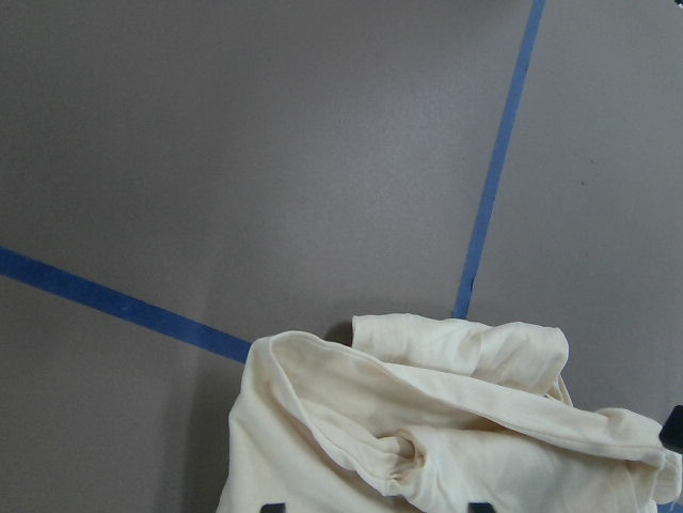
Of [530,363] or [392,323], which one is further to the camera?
[530,363]

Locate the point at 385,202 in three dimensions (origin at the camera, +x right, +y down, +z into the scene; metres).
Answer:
(0.024, -0.031, 0.273)

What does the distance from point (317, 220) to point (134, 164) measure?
0.292 ft

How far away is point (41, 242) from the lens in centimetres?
20.0

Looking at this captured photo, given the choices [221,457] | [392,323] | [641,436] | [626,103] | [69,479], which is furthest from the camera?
[626,103]

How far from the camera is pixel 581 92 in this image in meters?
0.356

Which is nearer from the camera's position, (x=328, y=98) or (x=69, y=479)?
(x=69, y=479)

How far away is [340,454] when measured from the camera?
19.9 centimetres

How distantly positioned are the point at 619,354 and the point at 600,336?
0.021 m

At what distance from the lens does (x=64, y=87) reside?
0.211 meters

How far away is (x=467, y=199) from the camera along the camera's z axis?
29.7cm

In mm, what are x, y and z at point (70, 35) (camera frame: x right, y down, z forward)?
(-118, -97, 215)

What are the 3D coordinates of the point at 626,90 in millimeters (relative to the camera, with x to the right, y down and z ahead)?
(219, -130, 380)

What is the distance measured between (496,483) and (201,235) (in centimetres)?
18.7

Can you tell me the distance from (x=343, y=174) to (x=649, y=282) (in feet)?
0.821

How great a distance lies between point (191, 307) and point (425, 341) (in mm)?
115

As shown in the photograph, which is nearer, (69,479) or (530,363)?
(69,479)

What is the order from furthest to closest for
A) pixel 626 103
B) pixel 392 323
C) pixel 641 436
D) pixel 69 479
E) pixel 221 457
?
pixel 626 103 > pixel 641 436 > pixel 392 323 > pixel 221 457 > pixel 69 479

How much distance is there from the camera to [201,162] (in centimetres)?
23.2

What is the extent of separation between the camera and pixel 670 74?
0.409 meters

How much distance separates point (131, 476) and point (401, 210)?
0.182 m

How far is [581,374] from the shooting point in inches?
12.54

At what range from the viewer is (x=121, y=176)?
0.709 feet
